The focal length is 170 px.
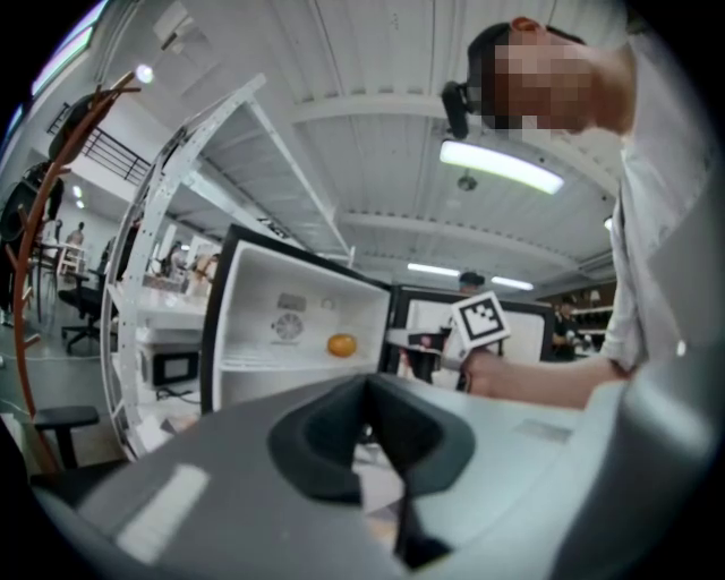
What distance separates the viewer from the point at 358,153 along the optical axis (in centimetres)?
164.9

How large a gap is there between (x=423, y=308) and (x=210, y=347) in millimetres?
437

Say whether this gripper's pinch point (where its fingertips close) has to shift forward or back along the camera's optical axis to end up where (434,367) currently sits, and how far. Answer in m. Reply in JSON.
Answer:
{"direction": "forward", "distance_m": 0.142}

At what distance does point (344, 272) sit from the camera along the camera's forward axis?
368 mm

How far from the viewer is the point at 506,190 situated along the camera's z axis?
157.3 cm

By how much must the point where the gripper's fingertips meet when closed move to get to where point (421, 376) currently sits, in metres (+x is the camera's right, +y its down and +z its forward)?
(0.086, 0.090, 0.146)

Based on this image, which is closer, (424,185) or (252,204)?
(252,204)

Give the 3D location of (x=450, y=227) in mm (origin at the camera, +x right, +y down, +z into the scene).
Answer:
(1464, -1077, 2651)

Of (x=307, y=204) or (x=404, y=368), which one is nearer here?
(x=404, y=368)

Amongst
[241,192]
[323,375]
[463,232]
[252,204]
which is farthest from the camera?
[463,232]

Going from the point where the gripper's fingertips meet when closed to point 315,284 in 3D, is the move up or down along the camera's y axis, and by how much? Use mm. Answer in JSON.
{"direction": "up", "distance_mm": 69}

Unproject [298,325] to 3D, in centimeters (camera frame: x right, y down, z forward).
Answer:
(-20.3, 11.0, 49.9)

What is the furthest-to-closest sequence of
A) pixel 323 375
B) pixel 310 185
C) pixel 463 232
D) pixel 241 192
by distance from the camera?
pixel 463 232 → pixel 310 185 → pixel 241 192 → pixel 323 375

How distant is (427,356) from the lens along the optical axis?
0.255 meters

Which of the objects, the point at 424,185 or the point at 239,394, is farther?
the point at 424,185

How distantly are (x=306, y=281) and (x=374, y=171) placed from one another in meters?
2.056

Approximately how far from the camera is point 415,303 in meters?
0.423

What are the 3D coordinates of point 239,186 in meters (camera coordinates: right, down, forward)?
(-0.892, -0.740, 0.947)

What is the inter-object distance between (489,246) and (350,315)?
331.7 centimetres

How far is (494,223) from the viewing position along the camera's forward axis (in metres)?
2.265

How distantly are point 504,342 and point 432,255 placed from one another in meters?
3.943

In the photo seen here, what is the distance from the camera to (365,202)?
2563 mm

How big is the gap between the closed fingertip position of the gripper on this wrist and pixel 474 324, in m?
0.168

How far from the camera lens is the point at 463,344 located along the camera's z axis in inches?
7.86

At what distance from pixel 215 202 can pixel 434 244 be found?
3610 mm

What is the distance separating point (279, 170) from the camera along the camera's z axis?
788 millimetres

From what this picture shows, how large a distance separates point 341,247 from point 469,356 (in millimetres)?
1807
